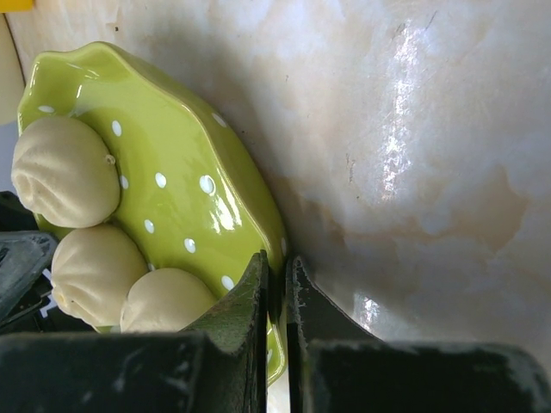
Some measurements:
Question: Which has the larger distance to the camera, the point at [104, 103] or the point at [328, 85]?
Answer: the point at [104, 103]

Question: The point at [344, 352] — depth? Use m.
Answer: approx. 0.033 m

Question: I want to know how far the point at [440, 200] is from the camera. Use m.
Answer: approx. 0.096 m

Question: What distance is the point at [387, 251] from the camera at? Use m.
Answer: approx. 0.115 m

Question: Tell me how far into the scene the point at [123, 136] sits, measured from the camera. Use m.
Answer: approx. 0.188 m

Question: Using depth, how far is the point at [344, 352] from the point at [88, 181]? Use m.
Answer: approx. 0.186 m

